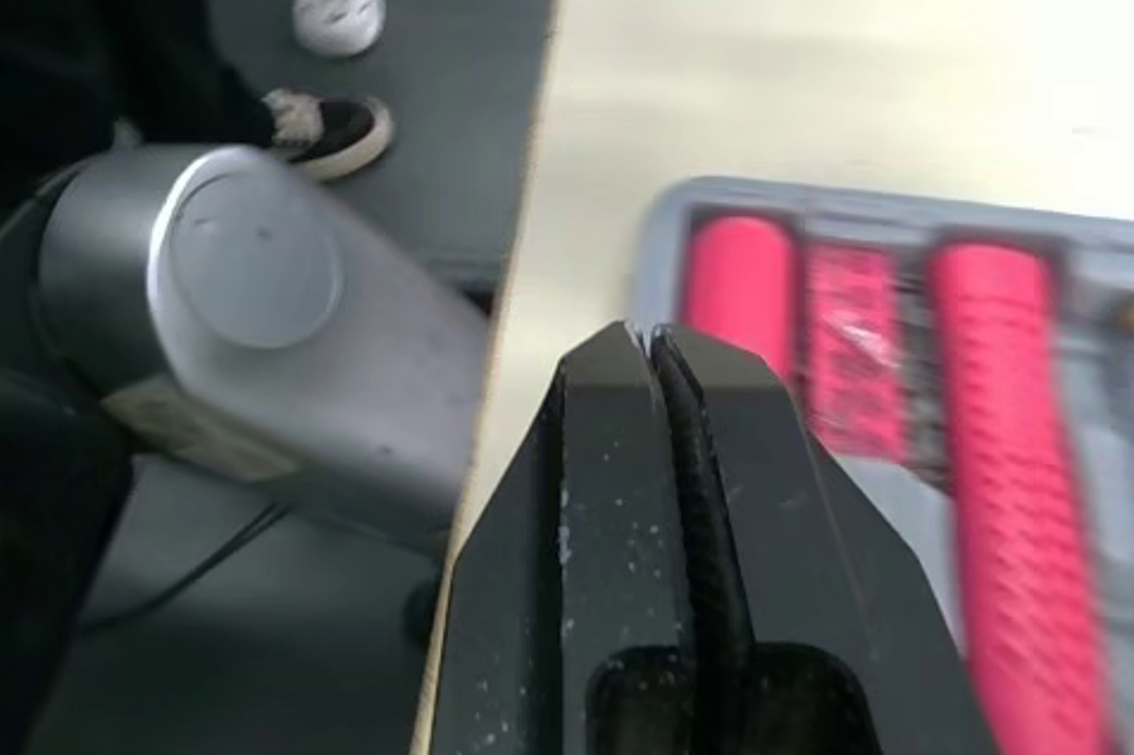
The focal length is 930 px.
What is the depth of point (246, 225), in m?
0.27
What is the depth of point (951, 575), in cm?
15.4
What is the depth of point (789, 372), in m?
0.18
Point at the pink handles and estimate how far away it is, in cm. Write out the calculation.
Pixel: (1008, 468)
Endpoints: (955, 545), (1085, 527)
Apparent span = √((1085 − 955)² + (545 − 527)²) = 131 px
Real span ≈ 2.2 cm
Depth = focal length × real span ÷ apparent span = 930 × 2.2 ÷ 131 = 15.6 cm
